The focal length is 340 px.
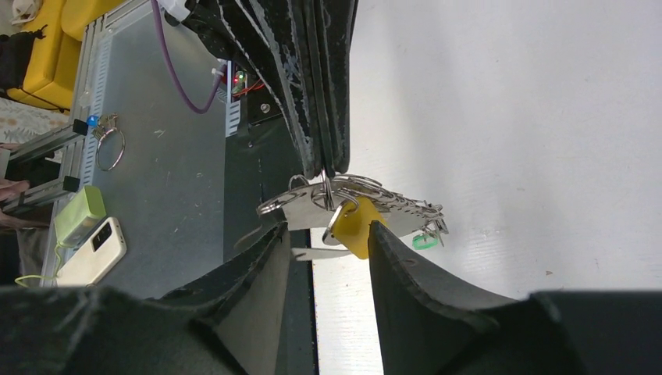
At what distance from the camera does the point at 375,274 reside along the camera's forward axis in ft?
0.40

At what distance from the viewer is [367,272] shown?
36.3 centimetres

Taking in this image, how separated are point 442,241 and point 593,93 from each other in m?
0.20

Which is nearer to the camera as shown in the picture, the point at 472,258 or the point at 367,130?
the point at 472,258

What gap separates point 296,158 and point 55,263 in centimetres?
54.2

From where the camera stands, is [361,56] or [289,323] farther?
[361,56]

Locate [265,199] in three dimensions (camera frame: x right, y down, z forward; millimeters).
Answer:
(-87, 12, 445)

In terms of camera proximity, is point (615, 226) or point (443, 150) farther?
point (443, 150)

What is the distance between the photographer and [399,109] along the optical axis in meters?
0.39

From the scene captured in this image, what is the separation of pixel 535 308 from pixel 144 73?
768mm

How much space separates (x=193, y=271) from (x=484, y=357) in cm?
48.9

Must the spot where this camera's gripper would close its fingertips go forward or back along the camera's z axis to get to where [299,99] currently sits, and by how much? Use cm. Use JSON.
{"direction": "back", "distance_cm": 5.3}

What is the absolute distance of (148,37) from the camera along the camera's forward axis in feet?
2.23

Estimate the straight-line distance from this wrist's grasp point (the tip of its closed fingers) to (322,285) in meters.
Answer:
0.25

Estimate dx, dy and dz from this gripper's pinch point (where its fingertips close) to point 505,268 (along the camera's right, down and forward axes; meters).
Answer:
(0.161, 0.053, 0.158)

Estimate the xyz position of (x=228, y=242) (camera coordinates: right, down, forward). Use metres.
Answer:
(-0.140, 0.071, 0.458)

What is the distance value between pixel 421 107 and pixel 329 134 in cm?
30.7

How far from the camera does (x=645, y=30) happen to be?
0.30 metres

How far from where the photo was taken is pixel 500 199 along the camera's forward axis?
1.060 feet

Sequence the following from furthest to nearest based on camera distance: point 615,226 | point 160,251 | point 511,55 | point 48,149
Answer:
1. point 48,149
2. point 160,251
3. point 511,55
4. point 615,226

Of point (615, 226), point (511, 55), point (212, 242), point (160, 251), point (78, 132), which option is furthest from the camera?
point (78, 132)

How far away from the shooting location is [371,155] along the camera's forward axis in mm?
395

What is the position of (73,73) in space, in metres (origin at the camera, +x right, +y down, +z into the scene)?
(-1.528, -0.697, 1.977)

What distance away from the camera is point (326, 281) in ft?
1.25

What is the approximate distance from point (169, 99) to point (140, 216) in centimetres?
21.2

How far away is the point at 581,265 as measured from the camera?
0.28m

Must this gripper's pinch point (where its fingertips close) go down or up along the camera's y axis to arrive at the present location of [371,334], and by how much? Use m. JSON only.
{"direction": "down", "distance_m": 0.130}
